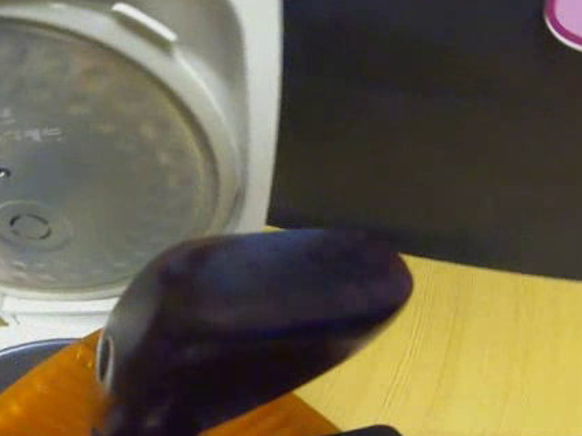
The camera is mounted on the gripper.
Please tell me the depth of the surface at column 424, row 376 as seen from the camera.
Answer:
423mm.
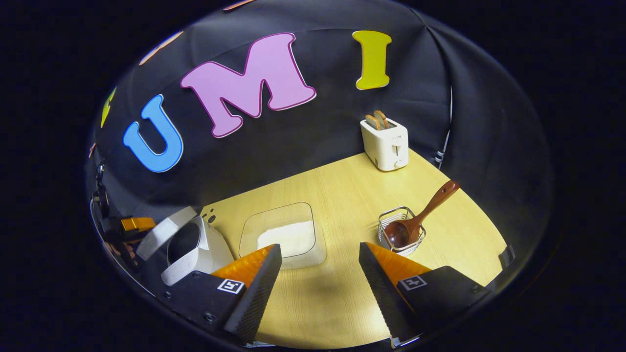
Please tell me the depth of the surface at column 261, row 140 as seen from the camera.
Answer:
519mm.
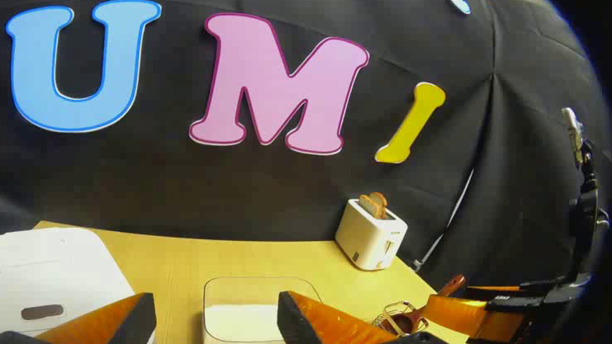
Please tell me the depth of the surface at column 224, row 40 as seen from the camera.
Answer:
424mm.
